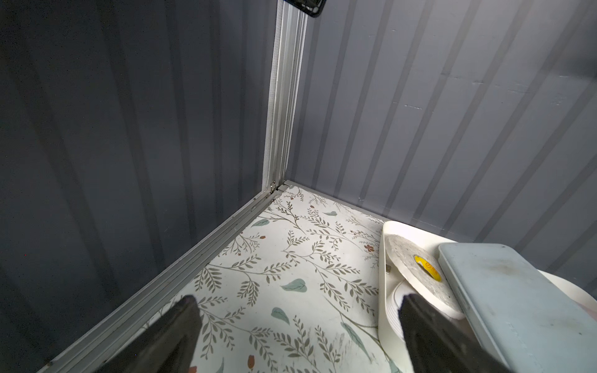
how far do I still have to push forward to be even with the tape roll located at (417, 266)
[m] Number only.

0.129

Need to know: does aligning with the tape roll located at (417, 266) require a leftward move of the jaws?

no

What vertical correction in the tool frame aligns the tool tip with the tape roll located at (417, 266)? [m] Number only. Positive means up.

-0.114

